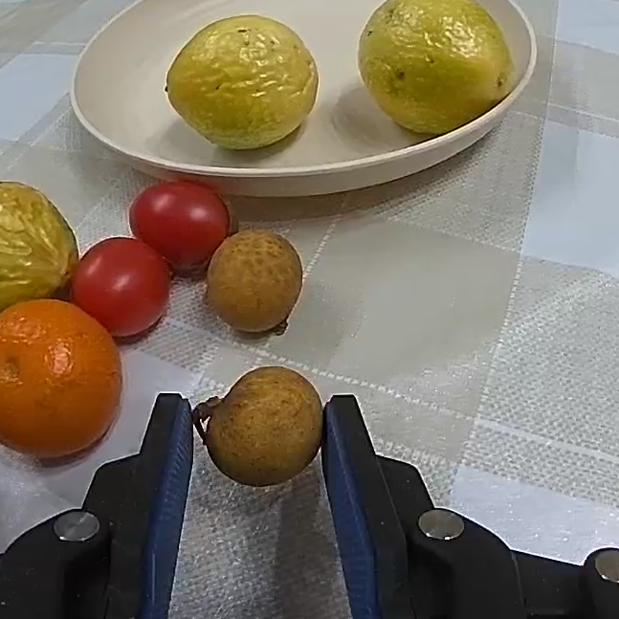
### The plate near [132, 71] stays where it is. Does the brown longan near [263, 425] need to be moved left or right to reach it?
Left.

### To get the brown longan near [263, 425] over to the plate near [132, 71], would it have to move closer to the camera or farther from the camera?
Farther.

### Assess: is the brown longan near [263, 425] narrow enough for a finger spread of 4 cm? Yes or no?
Yes.

### In image coordinates, must the plate near [132, 71] move up or down to reach the brown longan near [263, 425]?
Down.

